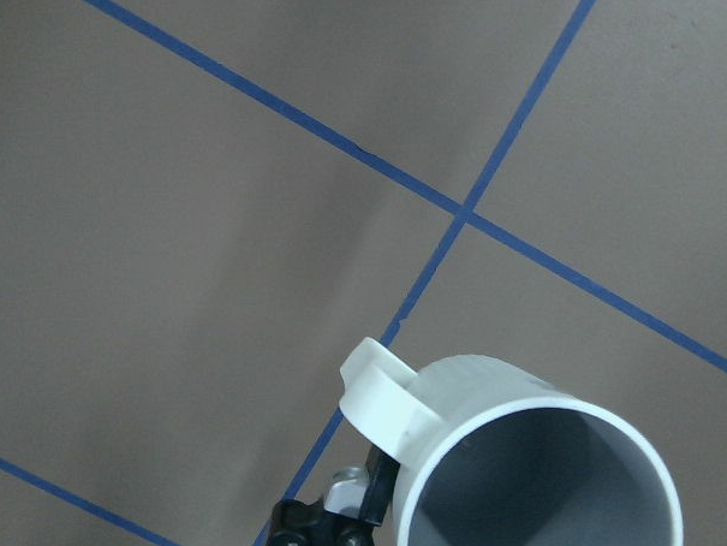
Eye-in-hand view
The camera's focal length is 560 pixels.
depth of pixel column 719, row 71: 42.7 cm.
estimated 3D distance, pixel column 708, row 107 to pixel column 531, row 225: 16.0 cm.
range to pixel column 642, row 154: 44.0 cm.
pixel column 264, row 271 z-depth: 46.0 cm.
